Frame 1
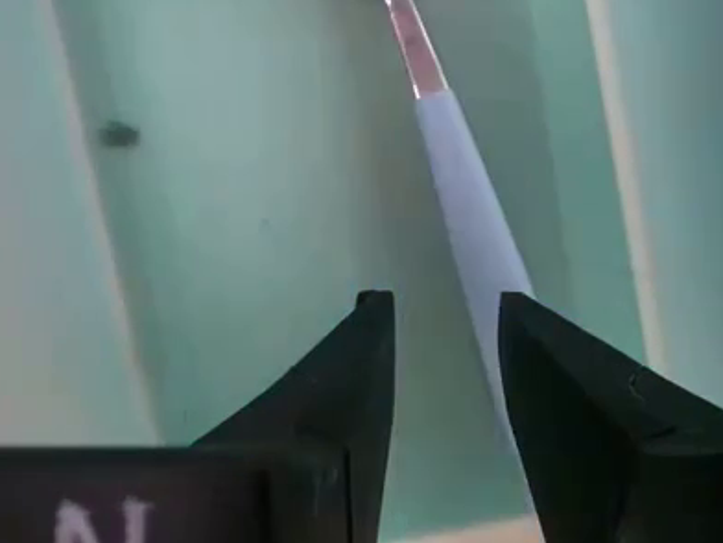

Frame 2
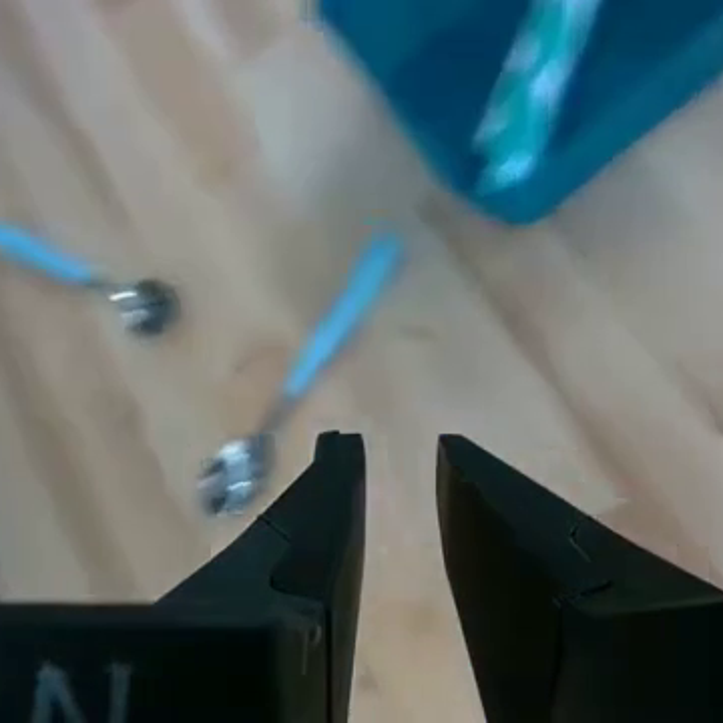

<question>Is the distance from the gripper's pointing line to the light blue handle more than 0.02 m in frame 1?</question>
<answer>nope</answer>
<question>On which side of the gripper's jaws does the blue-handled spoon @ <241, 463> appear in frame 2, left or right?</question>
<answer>left</answer>
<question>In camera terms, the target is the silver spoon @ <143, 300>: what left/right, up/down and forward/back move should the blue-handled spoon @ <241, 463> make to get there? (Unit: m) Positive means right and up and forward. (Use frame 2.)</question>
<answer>-0.058, 0.080, 0.035</answer>
